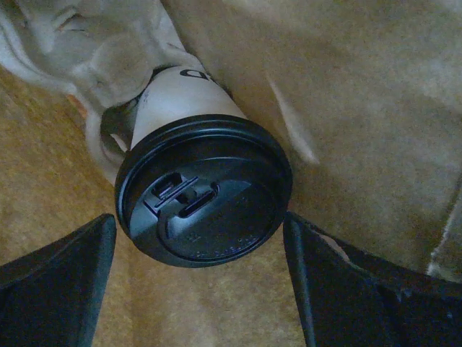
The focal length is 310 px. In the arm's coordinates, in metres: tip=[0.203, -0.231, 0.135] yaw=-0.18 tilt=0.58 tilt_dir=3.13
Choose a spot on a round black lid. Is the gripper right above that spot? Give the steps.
Round black lid: pixel (203, 181)
Spot straight below the gripper: (199, 213)
Offset right in the image ≈ -0.002 m
Offset up in the image ≈ 0.018 m
Image right, in the arm's axes = (cos(yaw), sin(yaw)) = (cos(-0.18), sin(-0.18)) = (0.984, -0.179)
Image up, in the arm's axes = (-sin(yaw), cos(yaw)) = (0.179, 0.984)
Move = offset right · image right + offset up · image up = -0.002 · (0.984, -0.179) + 0.018 · (0.179, 0.984) = (0.001, 0.018) m
Goal = tip + move = (0.203, -0.231) + (0.001, 0.018) = (0.204, -0.213) m
Length of the move = √(0.001² + 0.018²) = 0.018 m
Lined up (within 0.02 m)? 0.018 < 0.02, so yes
